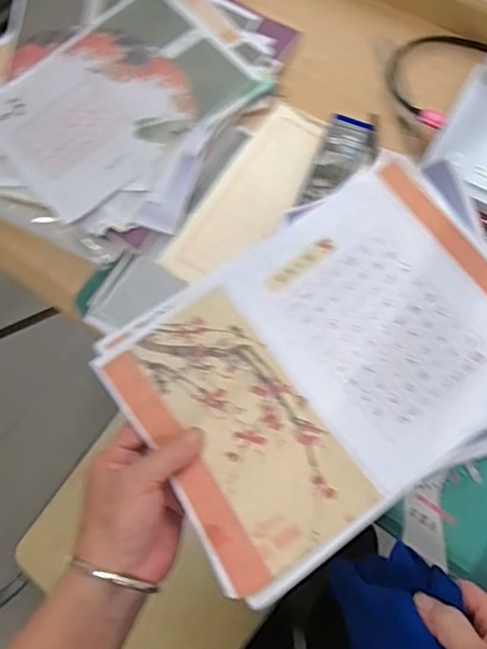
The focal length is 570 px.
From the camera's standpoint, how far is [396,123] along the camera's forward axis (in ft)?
2.214

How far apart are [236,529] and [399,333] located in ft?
0.594

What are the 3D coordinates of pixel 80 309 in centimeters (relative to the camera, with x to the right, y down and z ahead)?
(-18.5, -1.9, 67.2)

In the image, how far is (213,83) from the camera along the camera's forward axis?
0.672 m

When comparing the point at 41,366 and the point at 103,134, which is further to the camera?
the point at 41,366

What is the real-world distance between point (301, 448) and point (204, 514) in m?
0.079

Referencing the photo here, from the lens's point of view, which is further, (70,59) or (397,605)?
(70,59)

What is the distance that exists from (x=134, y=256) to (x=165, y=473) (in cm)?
32.8

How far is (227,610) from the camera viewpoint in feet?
2.851

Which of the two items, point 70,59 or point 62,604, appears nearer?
point 62,604

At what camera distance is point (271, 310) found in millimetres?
451

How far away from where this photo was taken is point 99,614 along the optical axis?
1.264ft

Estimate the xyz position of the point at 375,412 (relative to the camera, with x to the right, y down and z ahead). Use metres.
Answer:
(0.097, 0.063, 0.416)

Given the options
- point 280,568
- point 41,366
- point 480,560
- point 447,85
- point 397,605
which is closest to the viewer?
point 280,568

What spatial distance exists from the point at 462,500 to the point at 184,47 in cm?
60.5

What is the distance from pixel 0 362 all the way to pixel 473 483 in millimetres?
1150

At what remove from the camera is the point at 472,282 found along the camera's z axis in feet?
1.409

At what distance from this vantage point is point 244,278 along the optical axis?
17.86 inches

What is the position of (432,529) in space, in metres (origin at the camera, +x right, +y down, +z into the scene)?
(0.186, 0.198, 0.567)

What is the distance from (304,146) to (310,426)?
394 millimetres

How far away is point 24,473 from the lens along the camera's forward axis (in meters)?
1.387

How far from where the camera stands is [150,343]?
1.458 ft

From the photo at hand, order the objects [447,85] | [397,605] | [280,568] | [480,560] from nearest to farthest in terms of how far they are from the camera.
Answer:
1. [280,568]
2. [397,605]
3. [480,560]
4. [447,85]
